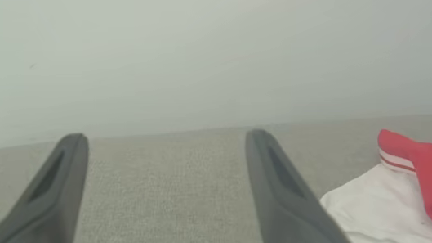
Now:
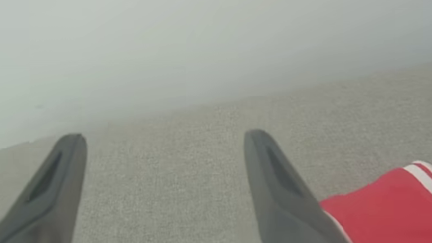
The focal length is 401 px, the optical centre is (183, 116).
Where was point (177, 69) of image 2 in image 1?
[146, 106]
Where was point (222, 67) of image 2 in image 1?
[186, 108]
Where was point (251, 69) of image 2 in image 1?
[211, 113]
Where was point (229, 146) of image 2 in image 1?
[170, 161]
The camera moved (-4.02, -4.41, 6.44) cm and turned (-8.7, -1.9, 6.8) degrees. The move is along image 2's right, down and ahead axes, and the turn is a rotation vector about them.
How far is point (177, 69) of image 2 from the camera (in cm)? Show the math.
In image 1: (146, 106)
Lens distortion: small
With the camera's turn undone = (146, 106) rotated by (8.7, 1.9, -6.8) degrees = (154, 48)
Disparity in x = 154 - 177 = -23 px
Pixels from centre = 154 - 183 = -29 px
Depth = (focal length * move right - pixels from centre * move ahead) / disparity = (401 * (-4.02) - (-29) * 6.44) / (-23) = (-1612.02 - (-186.76)) / (-23) = -1425.26 / (-23) = 62.0 cm
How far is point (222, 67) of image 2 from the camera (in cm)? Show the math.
In image 1: (186, 108)
Lens distortion: small
With the camera's turn undone = (186, 108) rotated by (8.7, 1.9, -6.8) degrees = (195, 45)
Disparity in x = 195 - 222 = -27 px
Pixels from centre = 195 - 183 = 12 px
Depth = (focal length * move right - pixels from centre * move ahead) / disparity = (401 * (-4.02) - 12 * 6.44) / (-27) = (-1612.02 - 77.28) / (-27) = -1689.3 / (-27) = 62.6 cm
